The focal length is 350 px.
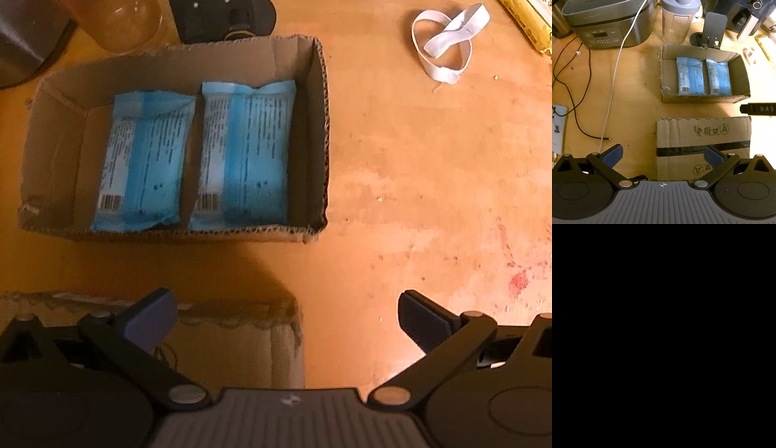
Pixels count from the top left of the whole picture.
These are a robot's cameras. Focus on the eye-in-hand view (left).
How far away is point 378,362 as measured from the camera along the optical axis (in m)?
0.256

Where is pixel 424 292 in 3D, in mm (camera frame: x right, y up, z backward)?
(118, -56, -259)

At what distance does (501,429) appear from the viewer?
39 millimetres

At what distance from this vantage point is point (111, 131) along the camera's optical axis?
0.271 metres

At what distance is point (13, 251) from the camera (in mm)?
291

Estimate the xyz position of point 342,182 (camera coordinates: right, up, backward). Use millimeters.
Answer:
(52, 32, -272)

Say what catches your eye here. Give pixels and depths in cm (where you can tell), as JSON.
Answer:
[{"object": "yellow wipes pack", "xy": [535, 5], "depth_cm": 23.7}, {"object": "open cardboard tray", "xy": [319, 127], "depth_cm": 21.3}, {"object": "white elastic band", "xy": [446, 38]}, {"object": "round wooden table", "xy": [456, 183], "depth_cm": 26.5}]

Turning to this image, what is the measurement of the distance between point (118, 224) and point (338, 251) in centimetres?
17.3

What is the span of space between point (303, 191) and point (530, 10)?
12.56 inches

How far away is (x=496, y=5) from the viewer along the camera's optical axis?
27.8cm

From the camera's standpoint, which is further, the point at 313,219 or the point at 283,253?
the point at 283,253

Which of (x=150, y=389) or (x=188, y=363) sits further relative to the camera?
(x=188, y=363)

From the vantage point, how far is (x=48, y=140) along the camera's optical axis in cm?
24.5

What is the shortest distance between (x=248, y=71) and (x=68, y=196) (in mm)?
192

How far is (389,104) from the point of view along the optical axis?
27.5 cm

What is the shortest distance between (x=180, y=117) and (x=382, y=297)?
219 millimetres

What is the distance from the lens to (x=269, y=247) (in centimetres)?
27.1

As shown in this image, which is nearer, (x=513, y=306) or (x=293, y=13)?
(x=513, y=306)
